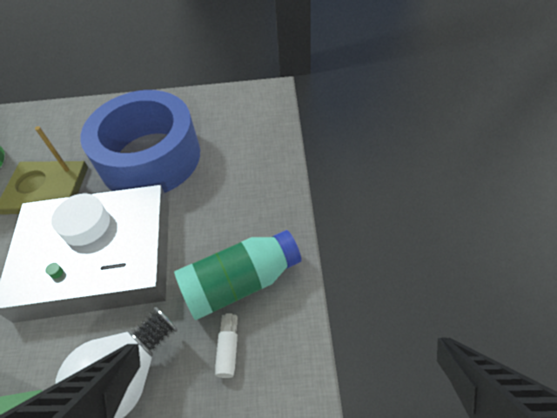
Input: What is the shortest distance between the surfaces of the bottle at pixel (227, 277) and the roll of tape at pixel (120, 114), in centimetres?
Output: 11
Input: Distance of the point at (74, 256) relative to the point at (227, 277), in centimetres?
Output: 14
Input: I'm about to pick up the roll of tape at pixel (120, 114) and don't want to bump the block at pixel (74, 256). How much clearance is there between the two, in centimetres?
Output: 1
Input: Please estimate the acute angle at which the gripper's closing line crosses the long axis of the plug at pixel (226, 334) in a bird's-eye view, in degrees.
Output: 88
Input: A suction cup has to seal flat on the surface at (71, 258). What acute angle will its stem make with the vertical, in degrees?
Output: 0
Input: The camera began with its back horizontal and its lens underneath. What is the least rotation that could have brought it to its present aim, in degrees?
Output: 36
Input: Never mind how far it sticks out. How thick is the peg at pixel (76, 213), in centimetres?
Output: 4
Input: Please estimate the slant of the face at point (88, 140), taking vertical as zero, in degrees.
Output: 90
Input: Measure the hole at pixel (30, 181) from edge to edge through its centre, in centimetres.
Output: 3
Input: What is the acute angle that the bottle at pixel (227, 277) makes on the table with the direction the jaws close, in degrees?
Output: 25
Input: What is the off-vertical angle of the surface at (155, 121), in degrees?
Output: 0
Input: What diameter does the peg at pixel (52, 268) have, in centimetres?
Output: 1
